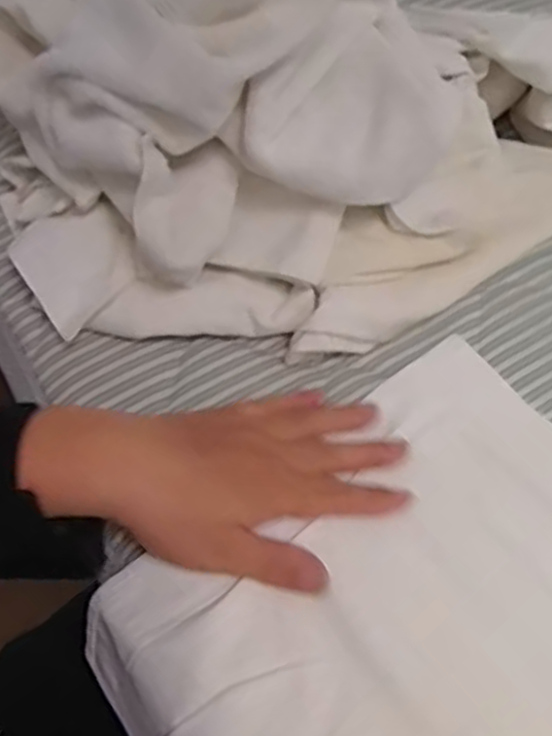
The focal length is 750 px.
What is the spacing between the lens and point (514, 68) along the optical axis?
560mm

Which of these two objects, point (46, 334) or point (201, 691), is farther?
point (46, 334)

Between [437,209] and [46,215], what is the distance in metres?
0.28

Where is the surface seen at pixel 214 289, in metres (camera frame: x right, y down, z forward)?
(-0.041, -0.055, 0.540)

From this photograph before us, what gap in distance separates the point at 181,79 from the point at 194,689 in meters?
0.35

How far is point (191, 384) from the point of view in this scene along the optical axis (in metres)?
0.54

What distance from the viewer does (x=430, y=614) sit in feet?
1.42

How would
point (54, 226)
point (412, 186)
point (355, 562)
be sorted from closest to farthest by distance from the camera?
point (355, 562) → point (412, 186) → point (54, 226)

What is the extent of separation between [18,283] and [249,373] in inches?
7.46

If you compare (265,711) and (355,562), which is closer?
(265,711)

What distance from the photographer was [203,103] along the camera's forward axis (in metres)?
0.47

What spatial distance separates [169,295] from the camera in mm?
542

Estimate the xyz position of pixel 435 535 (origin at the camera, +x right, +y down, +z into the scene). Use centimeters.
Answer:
(10.2, 10.7, 46.2)

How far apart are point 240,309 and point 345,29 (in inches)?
7.83

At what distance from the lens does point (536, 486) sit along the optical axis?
48.0 cm

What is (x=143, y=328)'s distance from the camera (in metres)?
0.55

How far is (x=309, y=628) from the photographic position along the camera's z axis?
43.4 cm

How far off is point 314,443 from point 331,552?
0.08 m

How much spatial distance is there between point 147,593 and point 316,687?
0.371ft

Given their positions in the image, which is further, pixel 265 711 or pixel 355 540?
pixel 355 540

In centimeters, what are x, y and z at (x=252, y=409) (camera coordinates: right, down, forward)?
(-1.4, 2.9, 51.4)

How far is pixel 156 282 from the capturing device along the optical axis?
21.19 inches

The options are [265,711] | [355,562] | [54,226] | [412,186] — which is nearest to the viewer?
[265,711]
